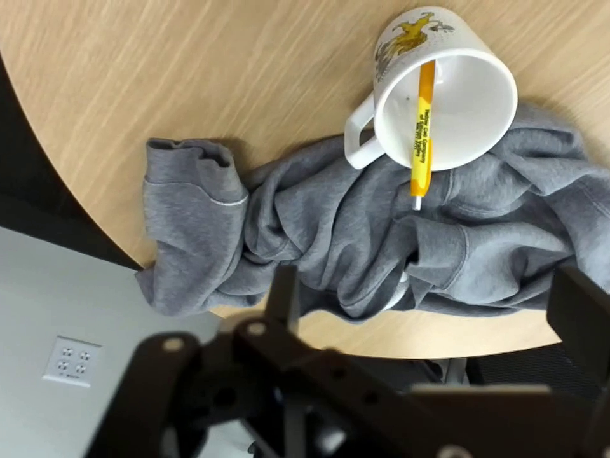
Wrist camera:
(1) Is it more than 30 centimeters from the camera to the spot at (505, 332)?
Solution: yes
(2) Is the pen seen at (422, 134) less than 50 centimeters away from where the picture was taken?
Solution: yes
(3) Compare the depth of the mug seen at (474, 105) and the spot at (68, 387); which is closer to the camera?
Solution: the mug seen at (474, 105)
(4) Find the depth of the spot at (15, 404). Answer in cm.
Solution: 121.9 centimeters
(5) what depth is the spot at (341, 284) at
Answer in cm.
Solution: 44.4 centimeters
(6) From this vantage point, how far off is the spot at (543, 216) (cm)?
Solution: 45.4 centimeters
